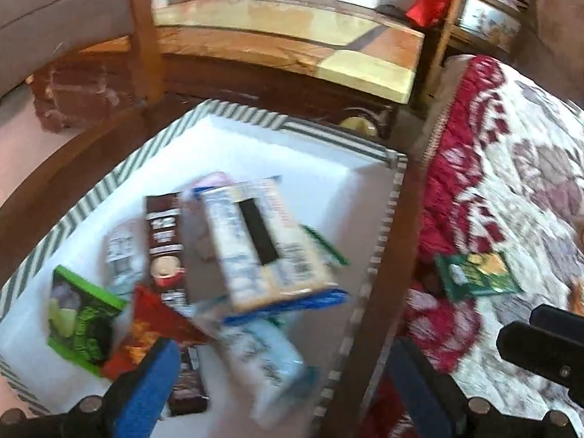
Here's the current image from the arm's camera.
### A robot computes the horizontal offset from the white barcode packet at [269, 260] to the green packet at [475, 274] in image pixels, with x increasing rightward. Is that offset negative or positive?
positive

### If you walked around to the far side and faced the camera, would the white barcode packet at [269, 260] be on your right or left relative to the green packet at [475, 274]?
right

